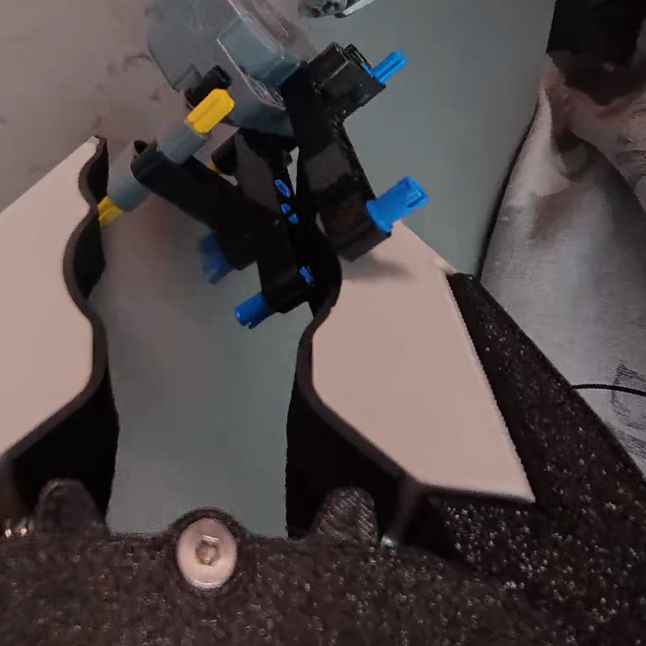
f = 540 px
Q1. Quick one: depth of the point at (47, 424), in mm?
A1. 65mm

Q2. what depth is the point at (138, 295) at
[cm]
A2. 15.2cm

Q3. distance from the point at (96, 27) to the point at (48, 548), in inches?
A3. 5.3in

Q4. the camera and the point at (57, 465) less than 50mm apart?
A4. nope

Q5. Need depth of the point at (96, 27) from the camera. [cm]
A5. 13.0cm

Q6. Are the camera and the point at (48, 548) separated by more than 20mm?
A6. yep

